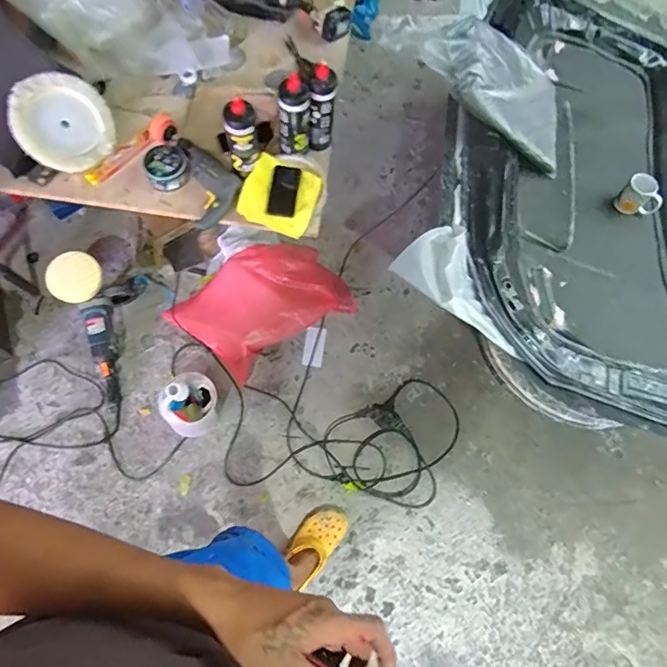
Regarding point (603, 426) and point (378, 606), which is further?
point (603, 426)

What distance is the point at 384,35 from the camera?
1.264m

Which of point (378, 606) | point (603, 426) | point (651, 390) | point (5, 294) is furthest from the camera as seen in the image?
point (5, 294)

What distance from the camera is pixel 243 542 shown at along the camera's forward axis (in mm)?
757

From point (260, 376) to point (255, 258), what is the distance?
396 mm

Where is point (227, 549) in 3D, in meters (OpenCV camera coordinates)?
(-0.173, 0.351, 0.751)

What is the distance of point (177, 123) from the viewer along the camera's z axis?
1.457 metres

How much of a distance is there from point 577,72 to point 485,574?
5.586ft

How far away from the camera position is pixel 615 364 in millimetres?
1157

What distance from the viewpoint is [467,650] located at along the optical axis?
4.091 feet

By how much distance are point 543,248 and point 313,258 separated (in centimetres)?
75.9

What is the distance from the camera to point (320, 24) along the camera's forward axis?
156.3cm

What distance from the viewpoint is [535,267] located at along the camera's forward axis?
50.42 inches

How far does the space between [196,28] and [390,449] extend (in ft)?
5.064

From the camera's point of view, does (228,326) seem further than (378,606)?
Yes

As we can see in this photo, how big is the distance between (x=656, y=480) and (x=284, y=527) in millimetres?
1151

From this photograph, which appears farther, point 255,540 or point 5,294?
point 5,294

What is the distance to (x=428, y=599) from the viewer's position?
129.3cm

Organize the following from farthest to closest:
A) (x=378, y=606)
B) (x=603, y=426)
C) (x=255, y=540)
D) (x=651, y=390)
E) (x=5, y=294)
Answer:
(x=5, y=294), (x=603, y=426), (x=378, y=606), (x=651, y=390), (x=255, y=540)

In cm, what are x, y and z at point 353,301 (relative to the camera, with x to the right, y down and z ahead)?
(7.0, -11.4, 163.8)

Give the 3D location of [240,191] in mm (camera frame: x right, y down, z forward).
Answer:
(-260, -395, 1287)

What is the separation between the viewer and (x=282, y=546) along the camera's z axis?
1.354 metres

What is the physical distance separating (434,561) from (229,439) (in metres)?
0.709
